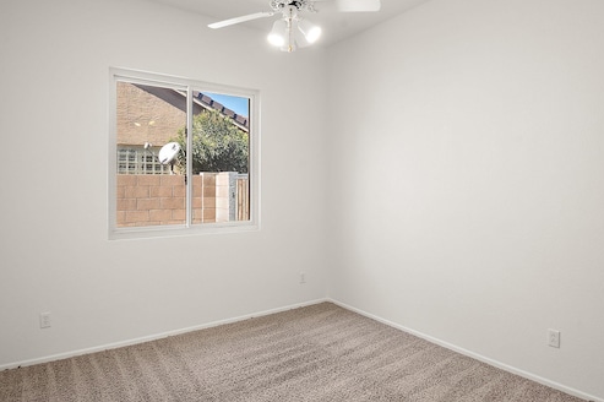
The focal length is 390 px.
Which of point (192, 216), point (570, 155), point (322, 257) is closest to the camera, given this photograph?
point (570, 155)

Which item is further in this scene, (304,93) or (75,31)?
(304,93)

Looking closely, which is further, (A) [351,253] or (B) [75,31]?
(A) [351,253]

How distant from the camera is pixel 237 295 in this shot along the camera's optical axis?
375 centimetres

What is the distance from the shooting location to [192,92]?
352 cm

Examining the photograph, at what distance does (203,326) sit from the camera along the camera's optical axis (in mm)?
3543

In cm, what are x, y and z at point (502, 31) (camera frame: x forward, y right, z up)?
(282, 144, 122)

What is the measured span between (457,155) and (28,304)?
3.45 metres

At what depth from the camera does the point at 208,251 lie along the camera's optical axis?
3.57 metres

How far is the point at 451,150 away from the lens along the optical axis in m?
3.19

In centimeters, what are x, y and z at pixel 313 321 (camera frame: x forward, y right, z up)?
(377, 10, -117)

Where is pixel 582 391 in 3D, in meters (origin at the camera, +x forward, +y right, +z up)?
(2.50, 1.75, -1.19)

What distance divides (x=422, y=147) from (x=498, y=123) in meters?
0.67

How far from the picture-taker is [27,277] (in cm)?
273

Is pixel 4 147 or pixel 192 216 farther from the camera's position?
pixel 192 216

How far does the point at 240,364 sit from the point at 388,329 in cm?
147

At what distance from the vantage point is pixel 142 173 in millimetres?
3304

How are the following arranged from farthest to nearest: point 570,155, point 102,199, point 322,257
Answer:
point 322,257
point 102,199
point 570,155

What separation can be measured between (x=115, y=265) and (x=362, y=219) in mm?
2346

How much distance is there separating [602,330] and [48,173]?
12.6 ft

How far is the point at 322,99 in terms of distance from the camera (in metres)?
4.33

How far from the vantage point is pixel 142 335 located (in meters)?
3.22

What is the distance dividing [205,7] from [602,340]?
12.5 feet
